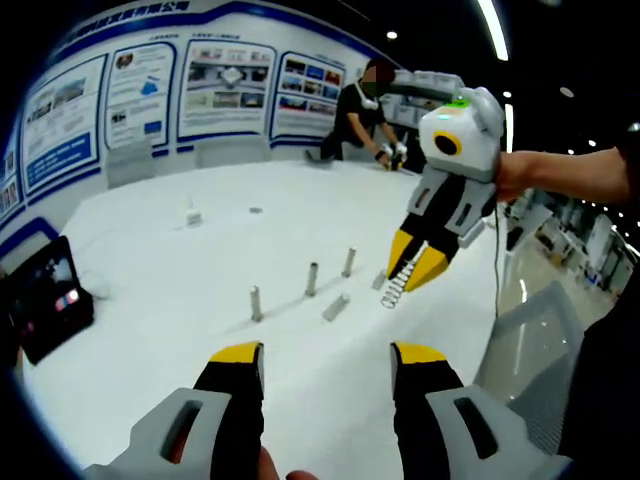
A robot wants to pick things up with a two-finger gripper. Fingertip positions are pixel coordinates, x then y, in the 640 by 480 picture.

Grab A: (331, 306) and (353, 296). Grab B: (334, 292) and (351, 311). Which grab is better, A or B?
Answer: B

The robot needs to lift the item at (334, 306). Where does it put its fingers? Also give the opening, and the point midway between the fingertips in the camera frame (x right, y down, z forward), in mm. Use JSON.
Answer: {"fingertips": [[331, 297], [347, 310]], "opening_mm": 34, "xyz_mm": [24, 88, 310]}

